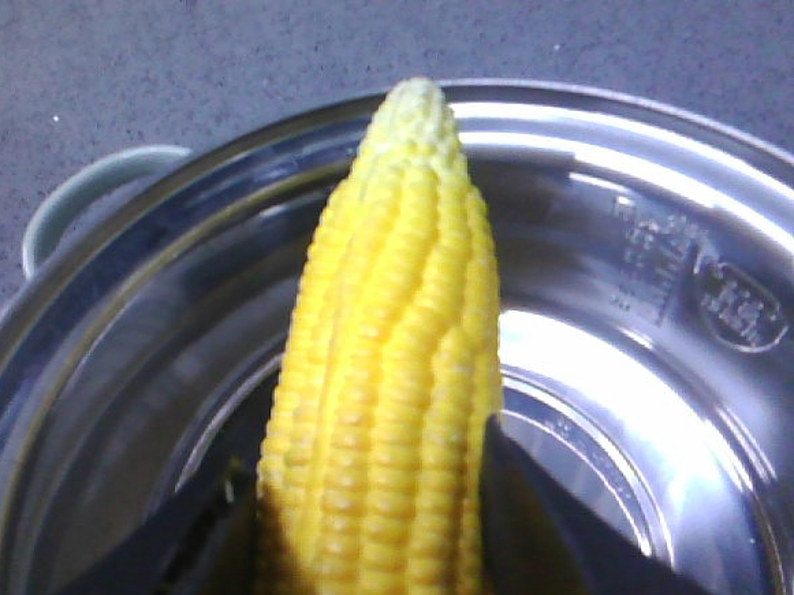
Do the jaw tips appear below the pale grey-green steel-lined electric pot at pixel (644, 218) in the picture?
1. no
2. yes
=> 2
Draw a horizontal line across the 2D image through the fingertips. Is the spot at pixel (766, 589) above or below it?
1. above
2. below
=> 2
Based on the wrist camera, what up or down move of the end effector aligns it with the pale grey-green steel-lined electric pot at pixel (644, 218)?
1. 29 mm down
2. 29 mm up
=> 2
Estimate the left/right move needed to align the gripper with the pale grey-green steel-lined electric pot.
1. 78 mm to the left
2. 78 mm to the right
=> 2
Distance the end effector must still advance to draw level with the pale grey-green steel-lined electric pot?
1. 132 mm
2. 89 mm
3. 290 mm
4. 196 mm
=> 2
